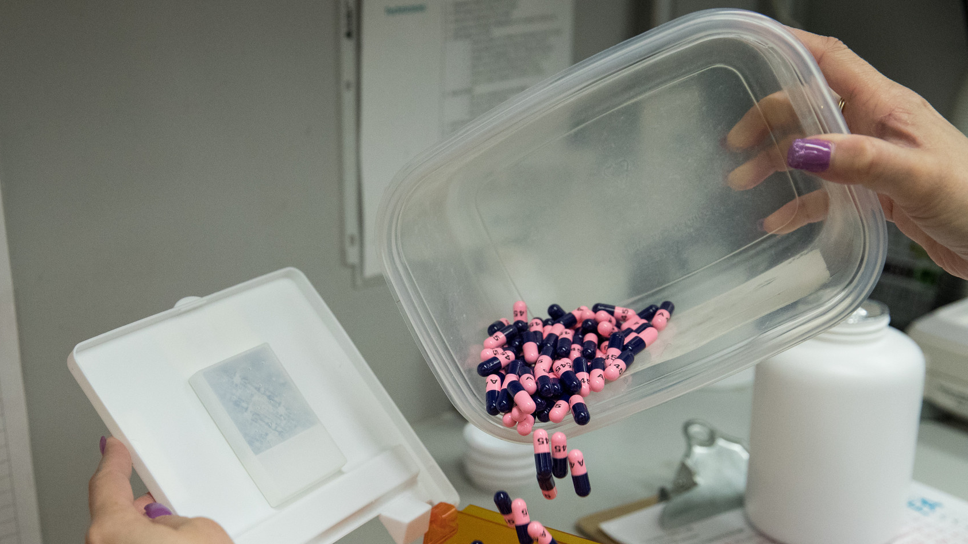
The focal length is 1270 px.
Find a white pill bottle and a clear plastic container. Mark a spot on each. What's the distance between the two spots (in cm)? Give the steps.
White pill bottle: at (835, 436), depth ≈ 60.5 cm
Clear plastic container: at (635, 213), depth ≈ 60.2 cm
Gap in the image plane ≈ 14.3 cm
Depth gap = 60.5 − 60.2 = 0.3 cm
Straight-line distance = √(gap in the image plane² + depth gap²) = √(14.3² + 0.3²) = 14.3 cm
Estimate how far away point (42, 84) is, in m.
0.55
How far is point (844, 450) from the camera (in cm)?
60.6
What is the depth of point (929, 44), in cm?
78.6
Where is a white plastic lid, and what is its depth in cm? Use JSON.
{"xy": [263, 427], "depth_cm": 55.6}
